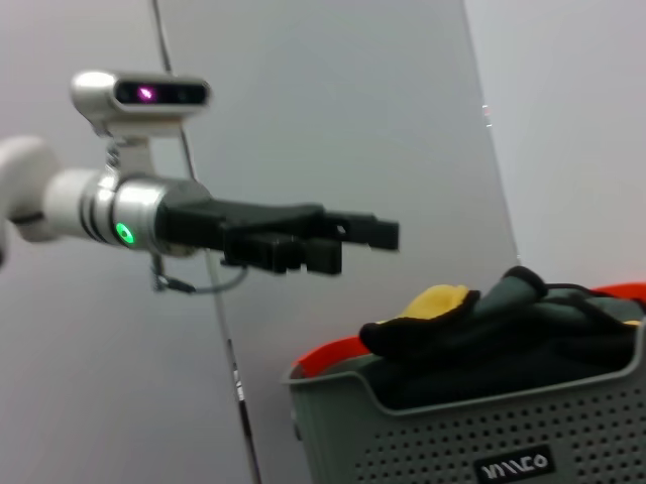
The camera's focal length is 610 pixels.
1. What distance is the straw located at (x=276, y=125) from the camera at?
I'd need a view that shows the straw, and this one doesn't.
2. i need the depth for the box located at (x=444, y=424)
approximately 46.4 cm
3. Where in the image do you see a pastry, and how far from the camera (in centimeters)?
This photo doesn't show any pastry.
